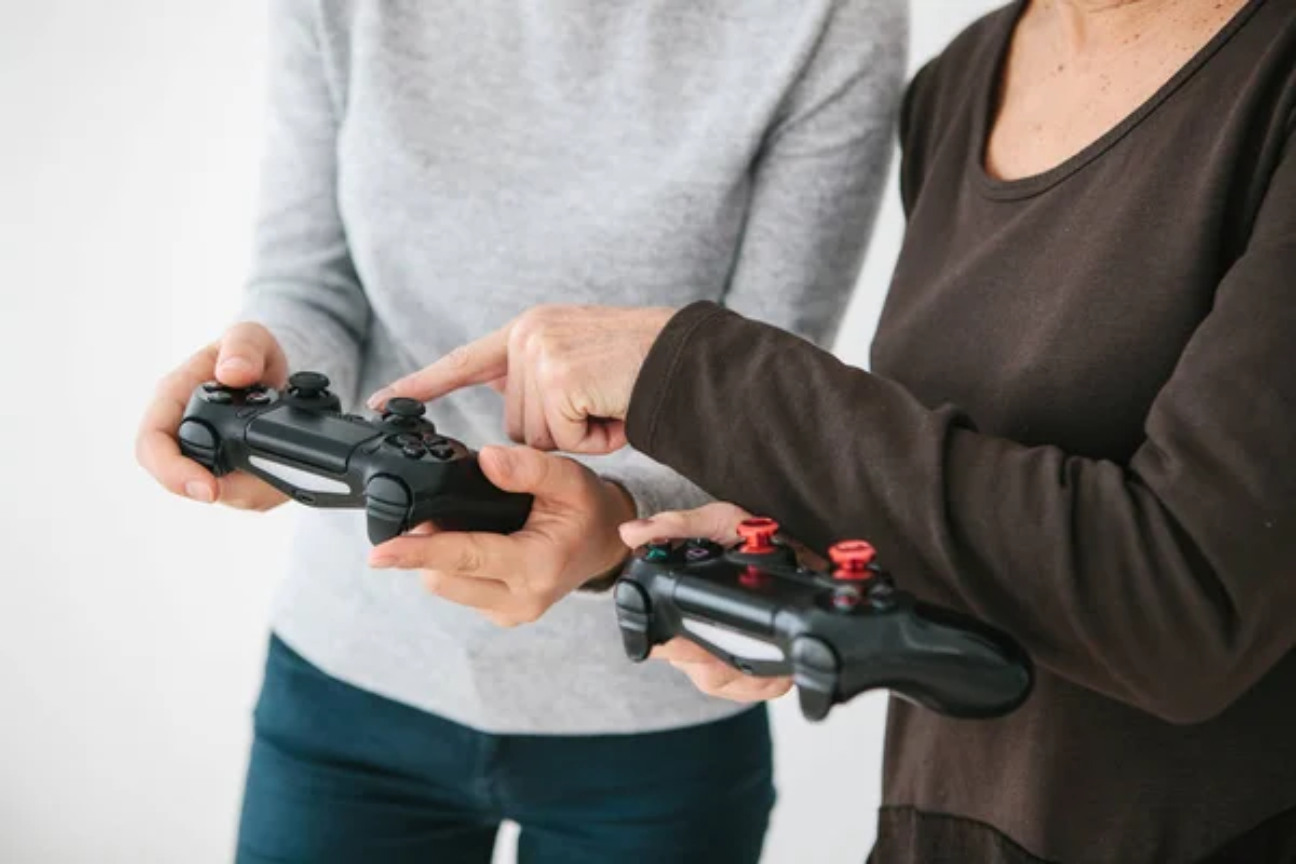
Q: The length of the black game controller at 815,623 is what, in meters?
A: 0.155 m end to end.
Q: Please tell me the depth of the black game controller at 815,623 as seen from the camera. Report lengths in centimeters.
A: The depth is 85.7 cm.
